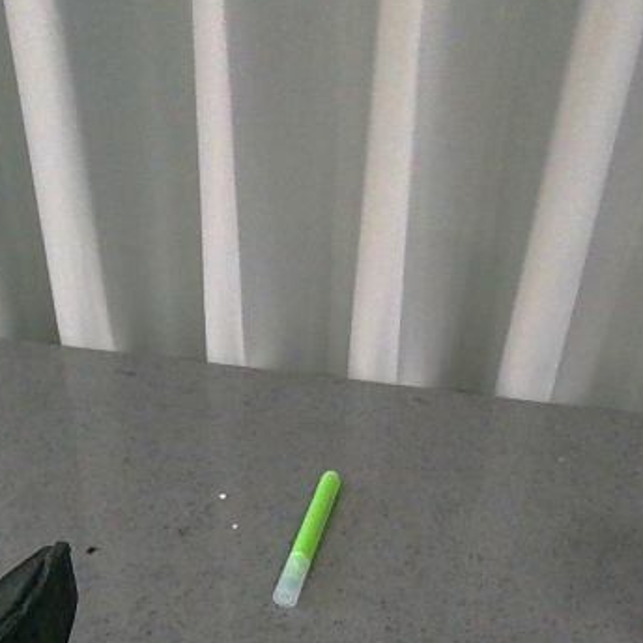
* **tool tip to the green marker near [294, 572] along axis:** 29.2 cm
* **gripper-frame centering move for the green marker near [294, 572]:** 1.3 cm left, 25.8 cm down
